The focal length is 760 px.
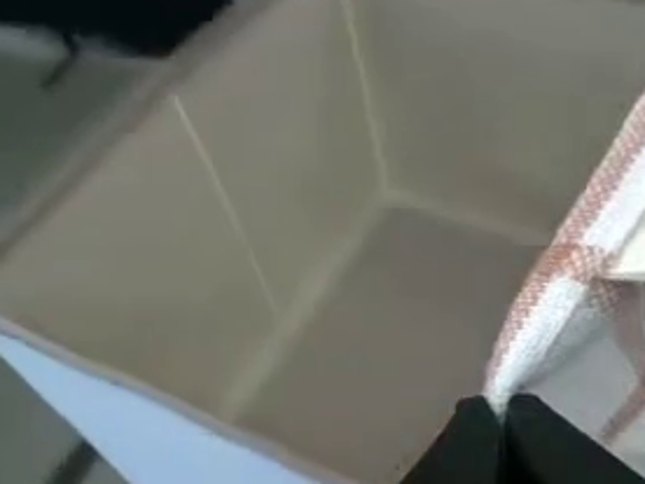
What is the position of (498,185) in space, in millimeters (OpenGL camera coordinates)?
(121, 38, -510)

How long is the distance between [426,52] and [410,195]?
131 mm

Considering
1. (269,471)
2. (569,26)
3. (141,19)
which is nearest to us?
(269,471)

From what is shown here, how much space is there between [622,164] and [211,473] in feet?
0.732

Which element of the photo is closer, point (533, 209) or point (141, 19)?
point (533, 209)

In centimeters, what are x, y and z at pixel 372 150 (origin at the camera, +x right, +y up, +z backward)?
(3.8, 6.5, -55.3)

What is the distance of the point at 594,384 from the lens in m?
0.114

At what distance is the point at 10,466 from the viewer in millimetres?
1704

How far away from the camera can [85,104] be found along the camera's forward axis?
8.529 ft

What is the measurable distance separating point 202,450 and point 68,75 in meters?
2.674

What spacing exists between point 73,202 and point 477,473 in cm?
32.8

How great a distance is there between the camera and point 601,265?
0.111m

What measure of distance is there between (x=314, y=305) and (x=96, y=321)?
0.171 meters

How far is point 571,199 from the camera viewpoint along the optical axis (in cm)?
48.1

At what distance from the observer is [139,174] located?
0.398 meters

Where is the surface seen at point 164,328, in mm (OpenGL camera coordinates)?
(-86, -49, -440)

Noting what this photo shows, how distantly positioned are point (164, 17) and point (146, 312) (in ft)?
6.855

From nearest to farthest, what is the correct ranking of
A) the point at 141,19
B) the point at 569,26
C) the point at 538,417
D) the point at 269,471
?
the point at 538,417 → the point at 269,471 → the point at 569,26 → the point at 141,19

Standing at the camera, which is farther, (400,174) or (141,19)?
(141,19)

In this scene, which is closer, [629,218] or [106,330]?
[629,218]

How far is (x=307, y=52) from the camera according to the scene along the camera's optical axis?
472 millimetres

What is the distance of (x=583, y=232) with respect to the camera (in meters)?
0.114

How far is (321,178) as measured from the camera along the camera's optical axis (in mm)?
519
